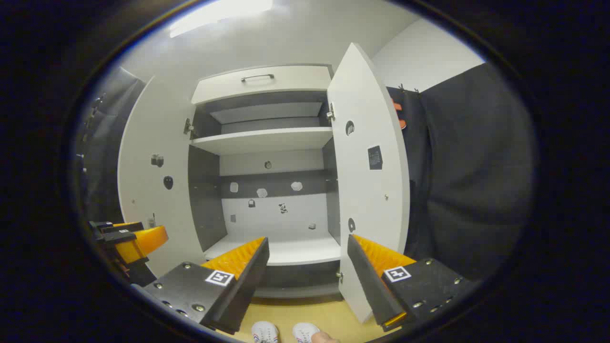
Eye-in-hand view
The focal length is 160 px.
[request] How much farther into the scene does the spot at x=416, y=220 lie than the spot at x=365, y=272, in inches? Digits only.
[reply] 28.6
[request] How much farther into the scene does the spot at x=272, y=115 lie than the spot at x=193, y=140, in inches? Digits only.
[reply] 8.0
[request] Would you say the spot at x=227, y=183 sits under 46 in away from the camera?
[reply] Yes.
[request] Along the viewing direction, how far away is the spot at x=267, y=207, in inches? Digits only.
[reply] 26.5
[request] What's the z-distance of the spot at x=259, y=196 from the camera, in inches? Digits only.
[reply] 26.5
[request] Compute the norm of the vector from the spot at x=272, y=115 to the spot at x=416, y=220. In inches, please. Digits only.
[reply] 44.4
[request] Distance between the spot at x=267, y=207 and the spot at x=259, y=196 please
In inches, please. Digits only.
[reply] 2.6
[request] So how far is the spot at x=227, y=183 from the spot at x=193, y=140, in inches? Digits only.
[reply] 12.0
